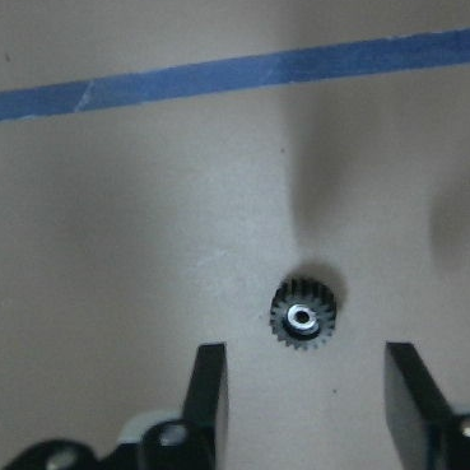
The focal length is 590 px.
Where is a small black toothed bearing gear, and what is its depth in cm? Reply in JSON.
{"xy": [302, 310], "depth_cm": 19.6}
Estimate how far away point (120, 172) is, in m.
0.200
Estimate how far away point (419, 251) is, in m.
0.189
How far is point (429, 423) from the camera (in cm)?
11.6
